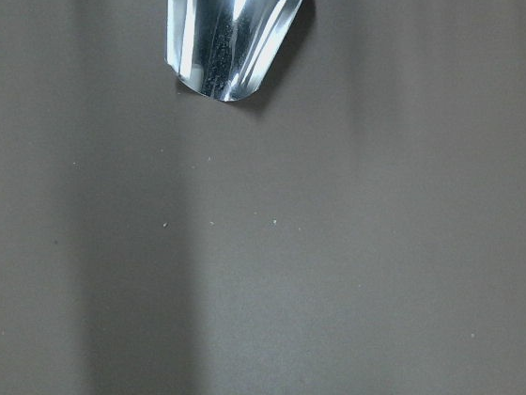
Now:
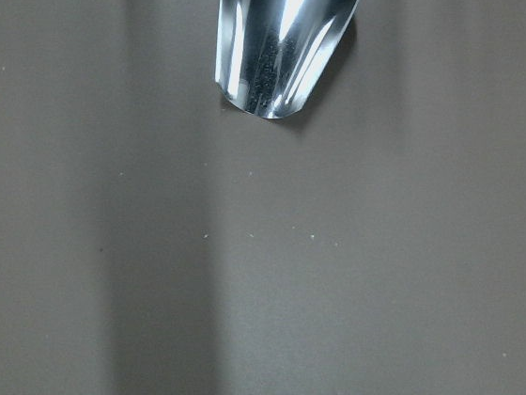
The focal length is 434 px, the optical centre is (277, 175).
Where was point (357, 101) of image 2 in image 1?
[318, 80]
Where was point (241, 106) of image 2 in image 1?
[197, 89]
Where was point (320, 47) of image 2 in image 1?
[275, 24]
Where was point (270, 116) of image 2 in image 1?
[226, 98]
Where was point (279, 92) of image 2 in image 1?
[235, 73]
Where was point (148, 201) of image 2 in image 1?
[105, 191]
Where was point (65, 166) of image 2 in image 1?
[16, 157]
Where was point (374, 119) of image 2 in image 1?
[335, 99]
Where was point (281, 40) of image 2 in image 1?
[235, 19]
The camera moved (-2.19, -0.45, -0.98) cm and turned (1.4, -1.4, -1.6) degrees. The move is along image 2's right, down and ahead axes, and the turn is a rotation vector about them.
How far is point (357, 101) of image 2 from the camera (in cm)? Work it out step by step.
Match in image 1: (318, 80)
Lens distortion: small
With the camera's turn undone = (318, 80) rotated by (-1.4, 1.4, 1.6) degrees = (331, 92)
Parallax in x = 331 - 357 = -26 px
Pixels from centre = 331 - 277 = 54 px
Depth = (focal length · move right - pixels from centre · move ahead) / parallax = (434 · (-2.19) - 54 · (-0.98)) / (-26) = (-950.46 - (-52.92)) / (-26) = -897.54 / (-26) = 34.5 cm
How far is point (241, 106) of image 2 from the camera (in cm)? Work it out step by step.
Match in image 1: (197, 89)
Lens distortion: small
With the camera's turn undone = (197, 89) rotated by (-1.4, 1.4, 1.6) degrees = (211, 98)
Parallax in x = 211 - 241 = -30 px
Pixels from centre = 211 - 277 = -66 px
Depth = (focal length · move right - pixels from centre · move ahead) / parallax = (434 · (-2.19) - (-66) · (-0.98)) / (-30) = (-950.46 - 64.68) / (-30) = -1015.14 / (-30) = 33.8 cm
